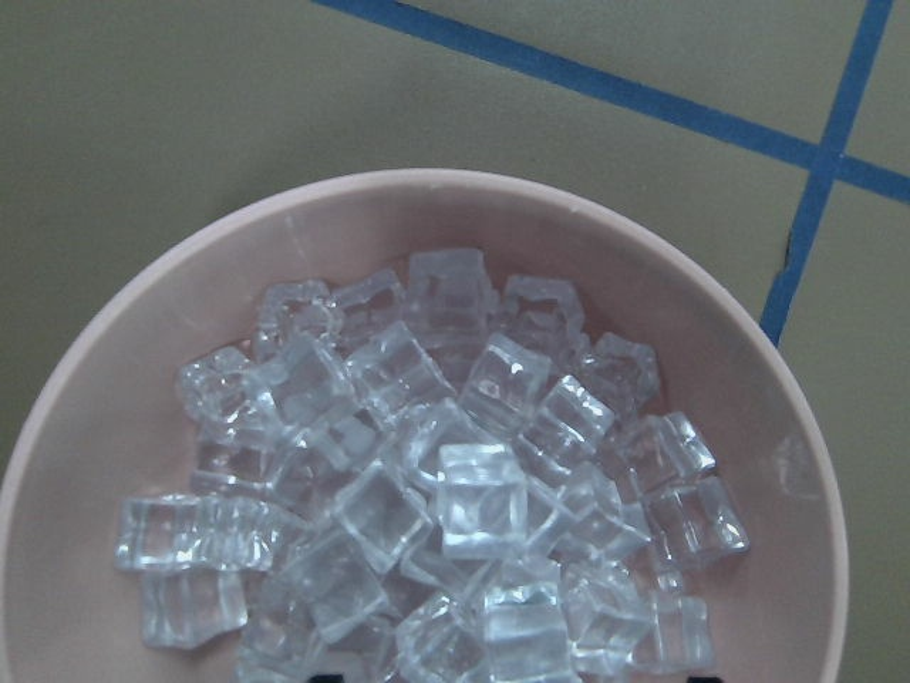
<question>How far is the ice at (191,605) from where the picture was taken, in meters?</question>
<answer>That's 0.195 m.</answer>
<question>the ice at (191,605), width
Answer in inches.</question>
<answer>1.1 in</answer>
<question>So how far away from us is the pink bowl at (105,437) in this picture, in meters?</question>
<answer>Somewhere near 0.171 m.</answer>
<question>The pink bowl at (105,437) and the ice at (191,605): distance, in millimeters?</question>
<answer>Close to 60 mm.</answer>
